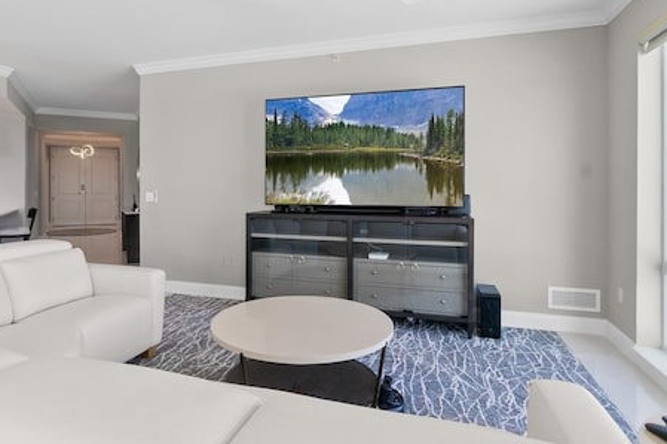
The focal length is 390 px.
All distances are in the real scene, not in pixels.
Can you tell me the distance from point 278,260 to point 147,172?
205 centimetres

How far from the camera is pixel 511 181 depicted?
3.52 m

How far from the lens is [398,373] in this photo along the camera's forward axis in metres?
2.68

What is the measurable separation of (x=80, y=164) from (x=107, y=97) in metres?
3.86

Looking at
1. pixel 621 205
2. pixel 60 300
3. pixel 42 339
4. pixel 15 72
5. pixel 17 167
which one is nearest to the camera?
pixel 42 339

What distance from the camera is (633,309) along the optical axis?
119 inches

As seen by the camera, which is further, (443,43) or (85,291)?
(443,43)

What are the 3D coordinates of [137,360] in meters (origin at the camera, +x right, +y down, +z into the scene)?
(-1.39, 0.96, 2.74)

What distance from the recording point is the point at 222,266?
13.9 feet

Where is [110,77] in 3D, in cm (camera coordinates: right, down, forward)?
(-294, -190, 478)

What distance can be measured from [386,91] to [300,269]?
1.80m

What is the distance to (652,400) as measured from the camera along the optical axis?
2490 millimetres

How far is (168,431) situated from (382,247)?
2929 mm

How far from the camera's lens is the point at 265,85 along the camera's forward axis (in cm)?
397

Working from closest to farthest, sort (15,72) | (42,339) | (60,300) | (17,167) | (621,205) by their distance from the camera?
(42,339) → (60,300) → (621,205) → (15,72) → (17,167)

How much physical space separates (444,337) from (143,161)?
3703 millimetres

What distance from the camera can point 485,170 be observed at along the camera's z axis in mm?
3554

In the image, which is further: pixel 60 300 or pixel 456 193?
pixel 456 193

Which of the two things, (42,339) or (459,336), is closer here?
(42,339)

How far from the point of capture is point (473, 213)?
3.63 meters

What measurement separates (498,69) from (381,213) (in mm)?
1615

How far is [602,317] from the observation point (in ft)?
11.4

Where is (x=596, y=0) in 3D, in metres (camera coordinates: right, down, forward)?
(1.97, -1.68, 3.00)
